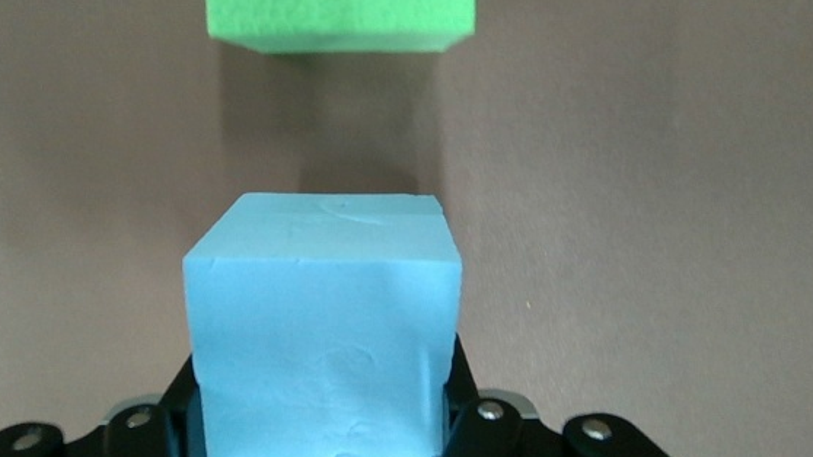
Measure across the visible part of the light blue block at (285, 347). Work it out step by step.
Physical span ~ 5.5 cm
Edges: (193, 347), (452, 347)
Span in the image = 452 - 193 = 259 px
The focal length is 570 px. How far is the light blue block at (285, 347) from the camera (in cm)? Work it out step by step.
Depth = focal length * physical span / span in the image = 570 * 5.5 / 259 = 12.1 cm
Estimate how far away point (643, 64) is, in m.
0.183
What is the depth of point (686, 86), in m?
0.184
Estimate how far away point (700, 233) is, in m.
0.189
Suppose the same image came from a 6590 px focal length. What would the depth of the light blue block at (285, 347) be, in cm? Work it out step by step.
Depth = focal length * physical span / span in the image = 6590 * 5.5 / 259 = 139.9 cm
